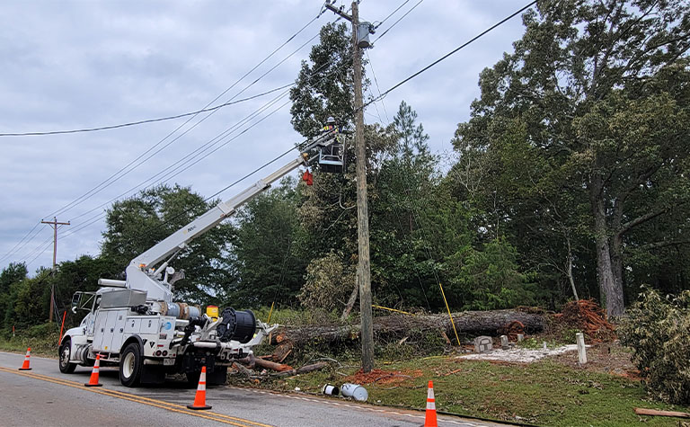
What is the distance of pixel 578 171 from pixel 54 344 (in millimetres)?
30945

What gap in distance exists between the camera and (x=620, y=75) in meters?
24.8

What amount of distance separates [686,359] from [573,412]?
218cm

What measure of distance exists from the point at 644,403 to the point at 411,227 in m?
16.8

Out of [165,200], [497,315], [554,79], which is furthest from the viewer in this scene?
[165,200]

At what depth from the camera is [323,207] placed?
22734 mm

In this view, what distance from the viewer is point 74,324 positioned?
82.9 feet

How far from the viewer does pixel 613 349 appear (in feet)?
45.2

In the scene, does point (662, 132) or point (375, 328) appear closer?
point (375, 328)

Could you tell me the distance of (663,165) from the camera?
76.8ft

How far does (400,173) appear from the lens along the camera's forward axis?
2398 centimetres

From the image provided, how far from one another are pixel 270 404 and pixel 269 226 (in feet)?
94.4

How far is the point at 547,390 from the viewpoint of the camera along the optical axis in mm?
8883

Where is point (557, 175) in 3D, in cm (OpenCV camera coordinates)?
(1117, -198, 2406)

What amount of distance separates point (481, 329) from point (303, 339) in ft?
22.1

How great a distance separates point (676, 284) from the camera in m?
32.1

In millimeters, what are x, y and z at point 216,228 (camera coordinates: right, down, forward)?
(-11878, 1407, 42188)

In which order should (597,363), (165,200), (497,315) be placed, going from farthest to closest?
(165,200) → (497,315) → (597,363)

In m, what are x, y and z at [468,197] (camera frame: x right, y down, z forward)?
(7.19, -0.94, 26.66)

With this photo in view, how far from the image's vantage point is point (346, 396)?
9.98 metres

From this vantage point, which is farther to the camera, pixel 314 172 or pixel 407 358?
pixel 314 172

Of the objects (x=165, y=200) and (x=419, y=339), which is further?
(x=165, y=200)

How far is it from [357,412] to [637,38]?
26.2 metres
